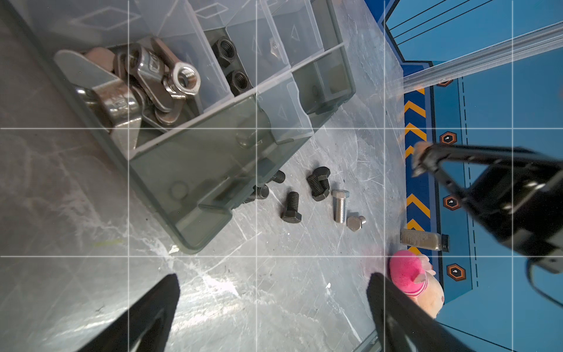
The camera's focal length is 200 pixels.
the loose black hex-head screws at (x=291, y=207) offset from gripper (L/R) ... right: 23 mm
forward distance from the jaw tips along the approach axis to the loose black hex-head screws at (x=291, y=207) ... 137 mm
